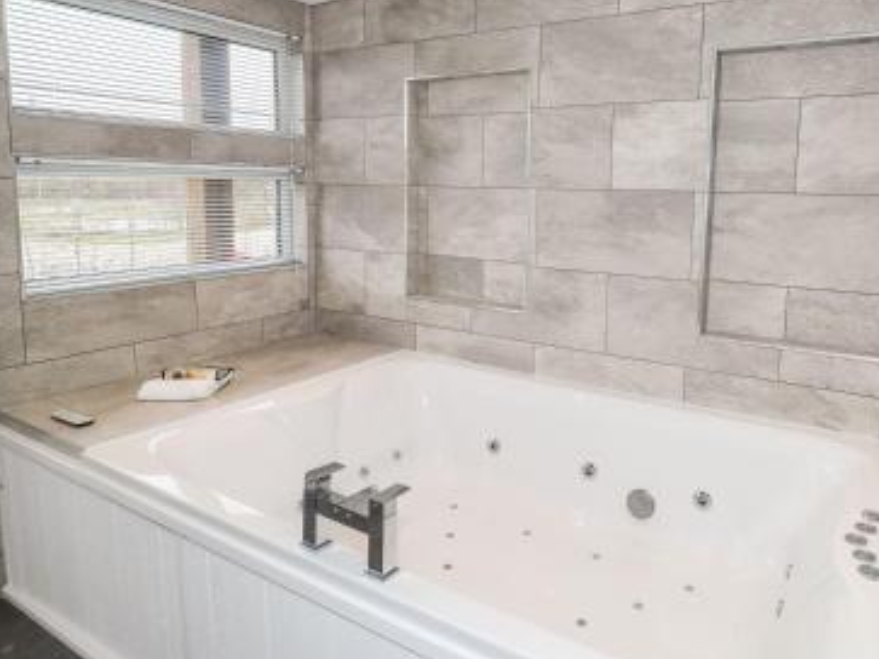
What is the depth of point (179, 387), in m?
2.316
